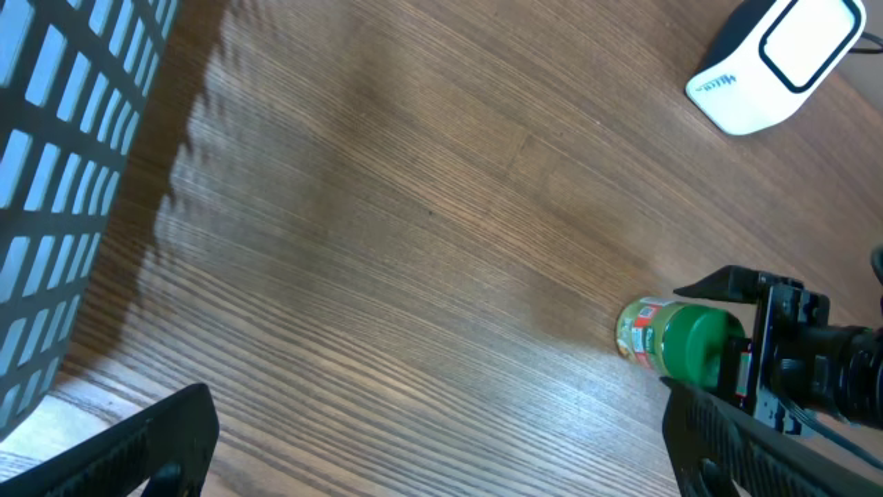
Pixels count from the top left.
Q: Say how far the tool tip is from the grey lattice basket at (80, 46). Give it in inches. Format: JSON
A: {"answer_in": 7.4}
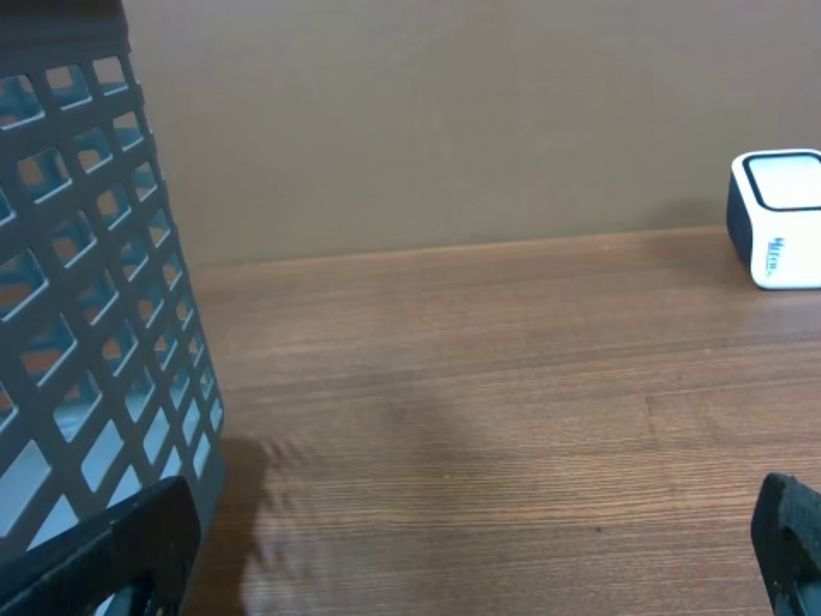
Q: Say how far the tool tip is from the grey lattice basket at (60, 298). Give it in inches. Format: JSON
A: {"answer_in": 6.5}
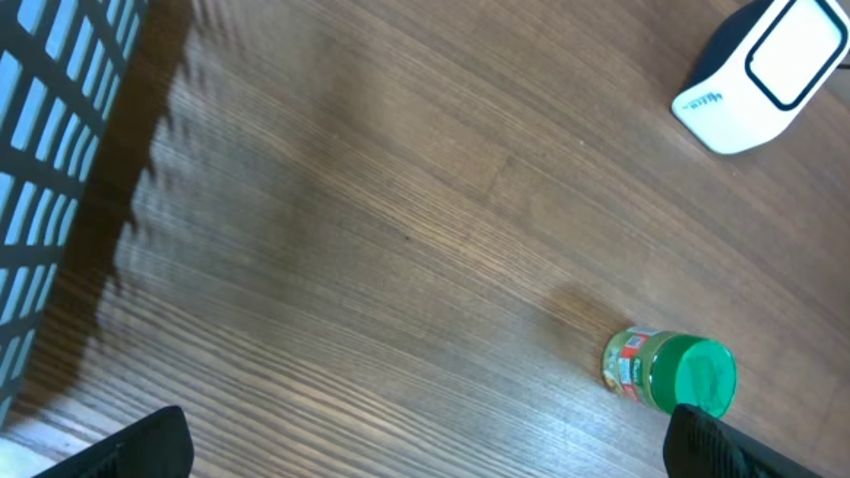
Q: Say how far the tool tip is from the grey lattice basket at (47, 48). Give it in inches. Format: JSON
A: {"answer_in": 7.6}
